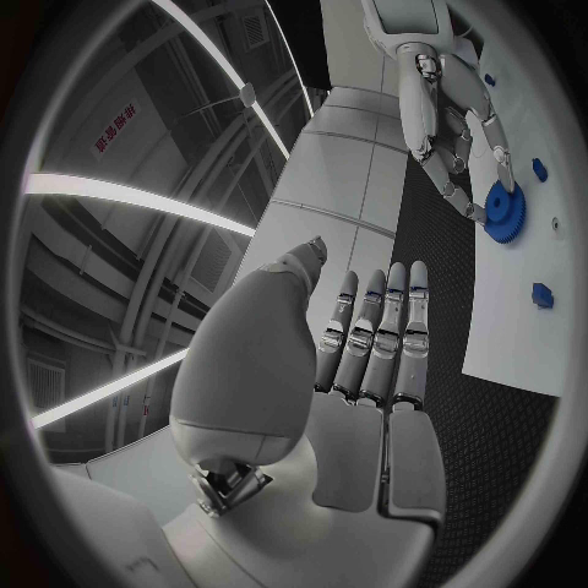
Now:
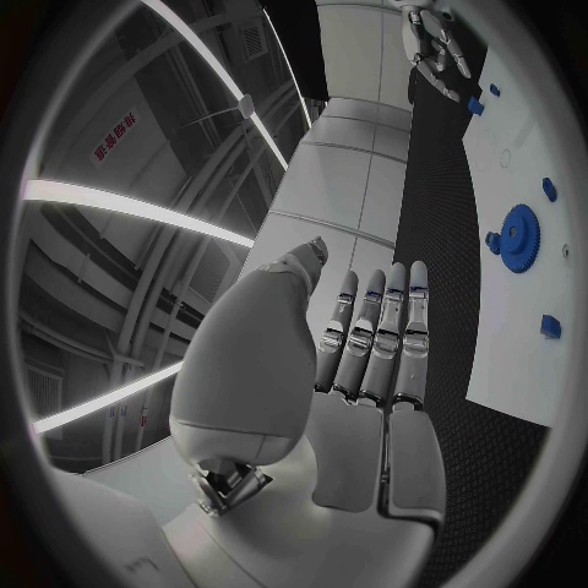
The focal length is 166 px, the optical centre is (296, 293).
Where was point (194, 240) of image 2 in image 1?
[195, 229]
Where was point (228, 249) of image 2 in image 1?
[229, 238]
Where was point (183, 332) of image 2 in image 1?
[184, 321]
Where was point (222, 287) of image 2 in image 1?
[223, 276]
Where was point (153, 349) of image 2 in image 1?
[155, 339]
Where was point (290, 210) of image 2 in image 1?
[292, 199]
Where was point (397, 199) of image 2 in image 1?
[399, 189]
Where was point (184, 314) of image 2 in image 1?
[185, 303]
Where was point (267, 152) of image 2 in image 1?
[268, 141]
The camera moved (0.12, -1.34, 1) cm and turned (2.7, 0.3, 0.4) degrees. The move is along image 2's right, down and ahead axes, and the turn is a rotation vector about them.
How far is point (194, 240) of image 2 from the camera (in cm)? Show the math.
Same point in image 1: (195, 229)
Lens distortion: too large to triangulate
Depth ~ 216.2 cm
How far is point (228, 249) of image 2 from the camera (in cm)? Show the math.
Same point in image 1: (229, 238)
Lens distortion: too large to triangulate
Depth ~ 283.6 cm
